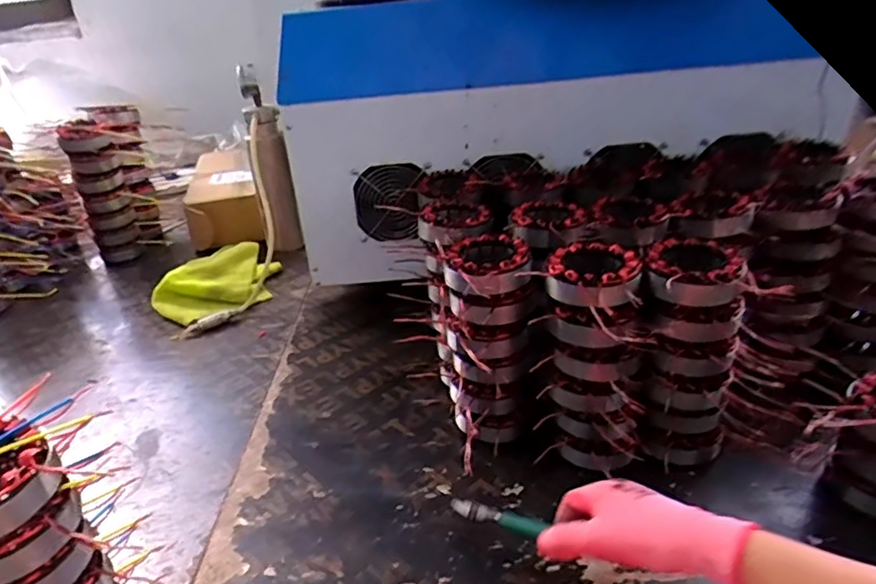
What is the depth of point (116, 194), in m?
1.085
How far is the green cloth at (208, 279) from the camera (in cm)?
102.4
